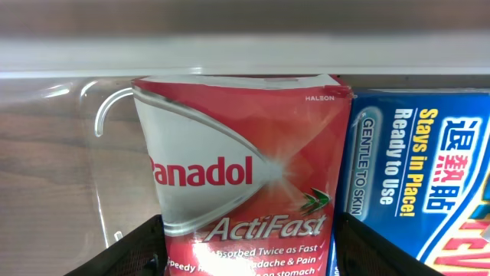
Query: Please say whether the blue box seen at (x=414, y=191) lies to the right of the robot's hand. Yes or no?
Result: Yes.
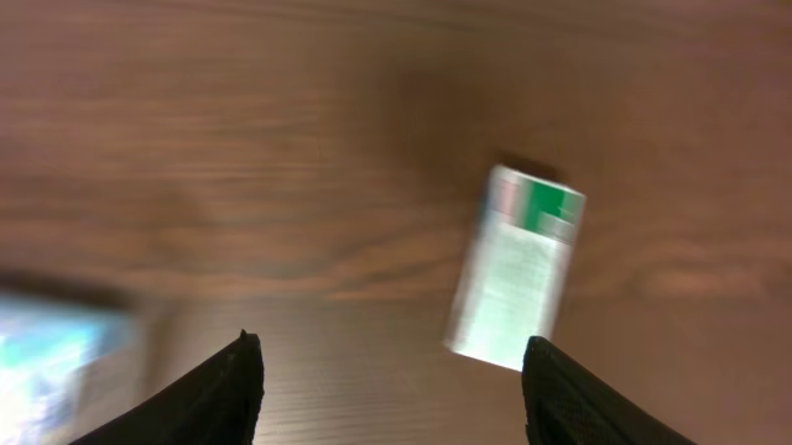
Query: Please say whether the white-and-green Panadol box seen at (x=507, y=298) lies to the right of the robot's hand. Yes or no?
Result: Yes.
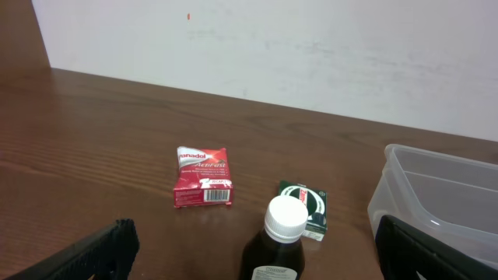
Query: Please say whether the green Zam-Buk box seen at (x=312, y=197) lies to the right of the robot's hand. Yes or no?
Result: Yes.
